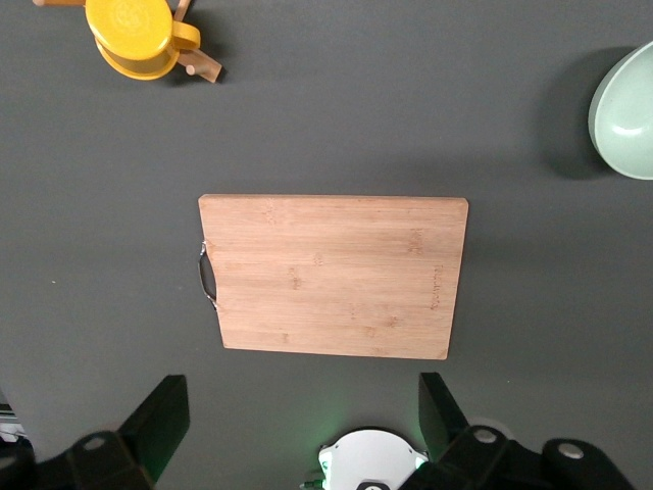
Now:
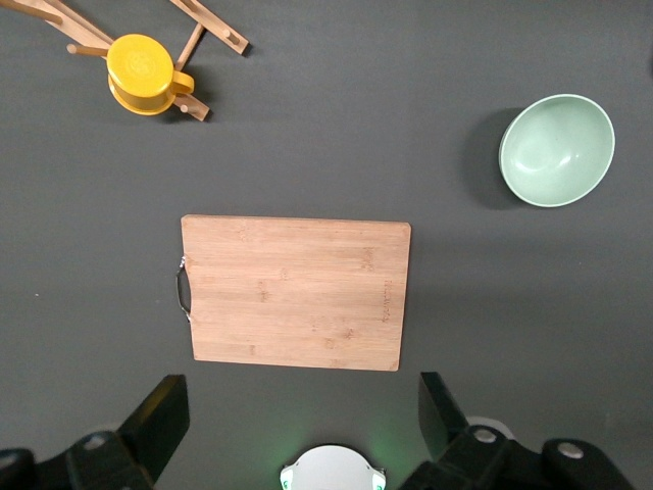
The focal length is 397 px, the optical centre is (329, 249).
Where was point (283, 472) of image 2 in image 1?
[321, 453]
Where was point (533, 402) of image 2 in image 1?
[597, 391]
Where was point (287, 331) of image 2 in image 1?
[323, 319]
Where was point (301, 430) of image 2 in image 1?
[340, 414]
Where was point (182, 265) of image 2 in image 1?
[203, 251]
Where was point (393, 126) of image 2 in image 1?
[451, 79]
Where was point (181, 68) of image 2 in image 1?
[182, 17]
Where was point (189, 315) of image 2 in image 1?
[215, 303]
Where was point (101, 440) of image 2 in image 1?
on the gripper
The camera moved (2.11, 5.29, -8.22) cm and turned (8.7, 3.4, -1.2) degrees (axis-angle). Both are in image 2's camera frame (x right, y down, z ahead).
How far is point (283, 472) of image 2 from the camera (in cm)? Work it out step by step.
Same point in image 1: (321, 453)
Lens distortion: small
Corrected for the turn = (321, 453) rotated by (-8.7, -3.4, 1.2) degrees = (290, 537)
Disparity in y = 537 - 472 = 65 px
Pixels from centre = 537 - 249 = 288 px
Depth = (focal length × move down - pixels from centre × move ahead) / disparity = (397 × 5.29 - 288 × (-8.22)) / 65 = (2100.13 - (-2367.36)) / 65 = 4467.49 / 65 = 68.7 cm
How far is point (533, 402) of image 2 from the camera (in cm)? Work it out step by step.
Same point in image 1: (597, 391)
Lens distortion: small
Corrected for the turn = (597, 391) rotated by (-8.7, -3.4, 1.2) degrees = (577, 462)
Disparity in y = 462 - 402 = 60 px
Pixels from centre = 462 - 249 = 213 px
Depth = (focal length × move down - pixels from centre × move ahead) / disparity = (397 × 5.29 - 213 × (-8.22)) / 60 = (2100.13 - (-1750.86)) / 60 = 3850.99 / 60 = 64.2 cm
